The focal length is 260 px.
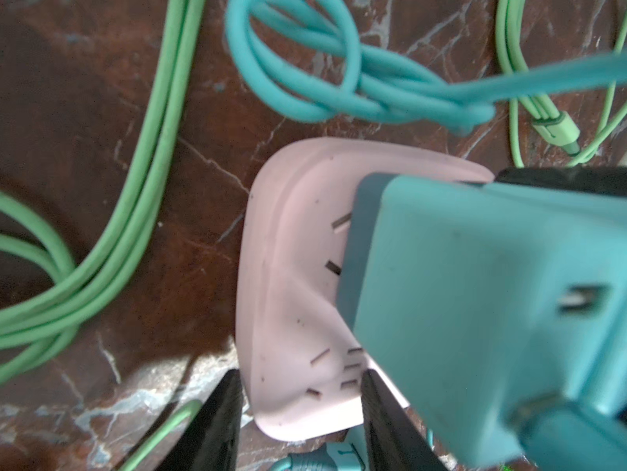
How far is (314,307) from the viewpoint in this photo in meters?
0.080

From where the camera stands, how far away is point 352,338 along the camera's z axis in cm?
8.9

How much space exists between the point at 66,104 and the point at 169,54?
0.030 meters

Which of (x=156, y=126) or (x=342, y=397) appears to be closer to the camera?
(x=156, y=126)

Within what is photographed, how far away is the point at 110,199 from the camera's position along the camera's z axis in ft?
0.249

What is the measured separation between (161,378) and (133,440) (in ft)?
0.082

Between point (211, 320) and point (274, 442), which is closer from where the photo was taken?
point (211, 320)

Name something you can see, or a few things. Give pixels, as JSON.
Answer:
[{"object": "teal cable", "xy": [335, 81]}, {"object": "plug", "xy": [499, 305]}]

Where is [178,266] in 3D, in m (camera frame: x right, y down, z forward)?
(-0.046, 0.010, 0.089)

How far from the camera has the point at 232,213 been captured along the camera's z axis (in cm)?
9.3

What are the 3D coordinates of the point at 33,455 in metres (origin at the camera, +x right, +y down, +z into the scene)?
(-0.092, 0.067, 0.083)

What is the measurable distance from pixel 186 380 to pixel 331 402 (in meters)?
0.056

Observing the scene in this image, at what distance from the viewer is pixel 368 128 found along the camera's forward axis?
0.109m

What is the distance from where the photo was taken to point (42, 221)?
6.6cm

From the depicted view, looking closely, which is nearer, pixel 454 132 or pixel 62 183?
pixel 62 183

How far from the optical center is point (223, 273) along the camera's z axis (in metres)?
0.096

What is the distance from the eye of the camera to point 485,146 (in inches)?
5.61

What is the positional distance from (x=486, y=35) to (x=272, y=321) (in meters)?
0.151
